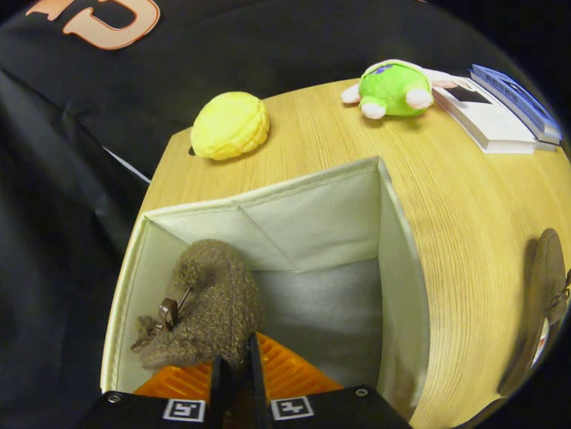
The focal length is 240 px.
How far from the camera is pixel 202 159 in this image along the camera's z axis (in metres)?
0.534

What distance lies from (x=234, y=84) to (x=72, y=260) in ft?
2.697

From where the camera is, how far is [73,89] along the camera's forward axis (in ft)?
1.504

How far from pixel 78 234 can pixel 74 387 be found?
677 millimetres

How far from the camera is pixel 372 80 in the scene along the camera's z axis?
0.322m

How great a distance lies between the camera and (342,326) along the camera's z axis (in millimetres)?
217

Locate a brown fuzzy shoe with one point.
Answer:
(212,301)

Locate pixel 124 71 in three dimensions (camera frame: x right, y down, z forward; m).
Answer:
(-0.437, -0.525, 0.479)

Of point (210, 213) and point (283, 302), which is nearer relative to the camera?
point (210, 213)

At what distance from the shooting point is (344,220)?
0.178 metres

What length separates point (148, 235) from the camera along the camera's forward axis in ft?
0.587

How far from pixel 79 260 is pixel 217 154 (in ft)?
2.121

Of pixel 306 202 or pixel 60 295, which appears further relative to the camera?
pixel 60 295

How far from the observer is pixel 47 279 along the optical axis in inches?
17.62

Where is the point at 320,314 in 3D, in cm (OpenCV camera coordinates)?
(4.1, 11.8, 23.2)

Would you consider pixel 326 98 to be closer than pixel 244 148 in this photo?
No

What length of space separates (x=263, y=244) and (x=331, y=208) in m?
0.078

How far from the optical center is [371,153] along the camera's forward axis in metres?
0.361
